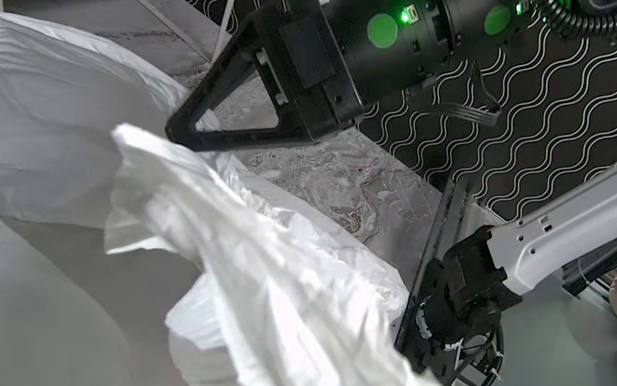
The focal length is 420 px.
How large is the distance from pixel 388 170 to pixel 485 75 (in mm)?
213

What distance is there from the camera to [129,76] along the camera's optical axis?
257 millimetres

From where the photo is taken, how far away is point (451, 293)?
0.452m

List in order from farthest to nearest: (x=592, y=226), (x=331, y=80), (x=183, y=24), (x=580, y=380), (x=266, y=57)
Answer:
(x=183, y=24), (x=580, y=380), (x=592, y=226), (x=266, y=57), (x=331, y=80)

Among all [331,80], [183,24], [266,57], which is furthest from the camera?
[183,24]

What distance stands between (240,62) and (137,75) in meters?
0.064

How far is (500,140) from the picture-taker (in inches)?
26.21

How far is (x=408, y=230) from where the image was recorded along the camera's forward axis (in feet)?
2.081

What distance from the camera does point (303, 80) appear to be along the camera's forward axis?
7.69 inches

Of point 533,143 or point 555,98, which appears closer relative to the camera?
point 555,98

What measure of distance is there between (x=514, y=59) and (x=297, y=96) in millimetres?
512

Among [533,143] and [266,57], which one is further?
[533,143]

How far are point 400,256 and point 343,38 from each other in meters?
0.432

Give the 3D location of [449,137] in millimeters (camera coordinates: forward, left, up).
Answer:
(711, -251, 93)

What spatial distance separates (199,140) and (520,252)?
32.1 cm

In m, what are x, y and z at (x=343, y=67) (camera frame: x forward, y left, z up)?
(0.190, -0.017, 0.053)

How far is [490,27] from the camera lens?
205 mm

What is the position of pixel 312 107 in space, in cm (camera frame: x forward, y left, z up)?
(20.4, -0.4, 3.8)

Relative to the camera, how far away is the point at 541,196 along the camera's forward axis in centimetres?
68.1

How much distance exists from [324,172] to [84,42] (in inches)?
16.35

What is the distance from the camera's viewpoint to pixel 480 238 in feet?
1.441

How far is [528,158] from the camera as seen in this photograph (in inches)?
25.95
